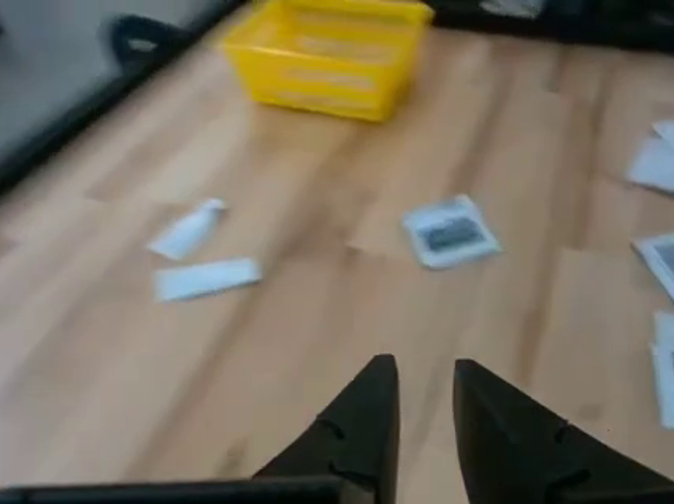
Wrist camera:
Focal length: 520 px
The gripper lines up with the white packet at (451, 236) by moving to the right.
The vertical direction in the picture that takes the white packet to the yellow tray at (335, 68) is up.
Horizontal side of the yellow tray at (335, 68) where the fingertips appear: right
